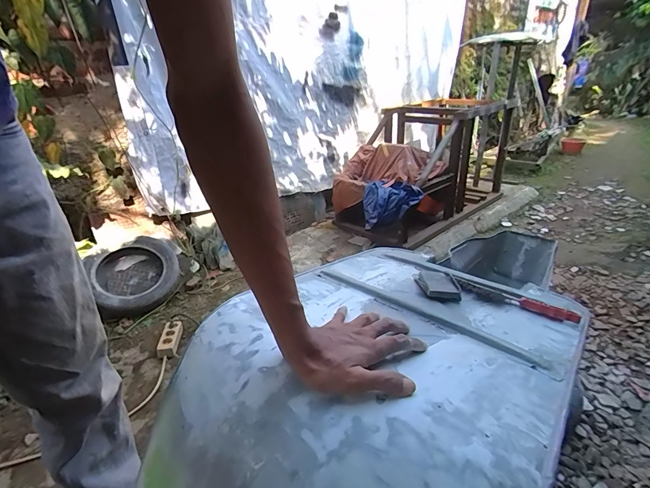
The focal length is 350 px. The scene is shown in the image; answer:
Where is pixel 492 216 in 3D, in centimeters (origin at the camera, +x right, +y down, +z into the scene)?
(110.5, -18.4, 228.1)

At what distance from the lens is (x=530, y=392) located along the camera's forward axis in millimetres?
407

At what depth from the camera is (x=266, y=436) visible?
36.4cm

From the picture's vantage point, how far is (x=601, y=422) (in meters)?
0.97

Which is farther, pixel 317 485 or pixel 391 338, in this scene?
pixel 391 338

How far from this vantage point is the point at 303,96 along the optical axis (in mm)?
1978

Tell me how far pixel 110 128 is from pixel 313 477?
5.382 ft

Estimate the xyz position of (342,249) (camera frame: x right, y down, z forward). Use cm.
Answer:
(9.4, 2.9, 189.6)

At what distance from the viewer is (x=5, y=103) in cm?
42.8

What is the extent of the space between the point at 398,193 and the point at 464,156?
700 mm

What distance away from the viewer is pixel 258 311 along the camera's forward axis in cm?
52.6

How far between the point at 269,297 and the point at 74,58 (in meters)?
1.51

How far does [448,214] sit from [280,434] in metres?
1.98

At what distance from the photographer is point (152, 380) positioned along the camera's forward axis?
3.699 ft

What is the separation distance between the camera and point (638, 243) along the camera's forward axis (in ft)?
5.77

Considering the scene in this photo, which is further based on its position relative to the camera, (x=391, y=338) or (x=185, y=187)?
(x=185, y=187)

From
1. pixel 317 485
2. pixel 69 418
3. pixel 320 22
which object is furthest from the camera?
pixel 320 22

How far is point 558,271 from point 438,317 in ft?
4.74

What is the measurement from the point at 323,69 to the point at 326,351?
6.587ft

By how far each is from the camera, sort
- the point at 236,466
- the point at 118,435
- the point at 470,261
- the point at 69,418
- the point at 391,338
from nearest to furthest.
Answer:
the point at 236,466 < the point at 391,338 < the point at 69,418 < the point at 118,435 < the point at 470,261

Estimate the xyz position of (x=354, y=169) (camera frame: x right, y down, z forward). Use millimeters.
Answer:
(177, -444, 2073)

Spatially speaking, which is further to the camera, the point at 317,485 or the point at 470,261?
the point at 470,261

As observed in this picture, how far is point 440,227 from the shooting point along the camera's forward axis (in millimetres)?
2101
